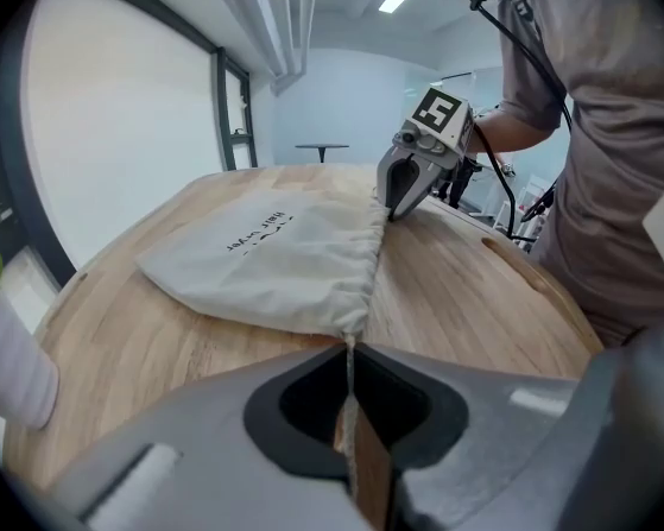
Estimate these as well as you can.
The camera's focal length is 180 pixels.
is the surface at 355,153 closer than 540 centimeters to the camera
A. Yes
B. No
A.
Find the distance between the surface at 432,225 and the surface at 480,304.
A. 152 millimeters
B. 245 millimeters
A.
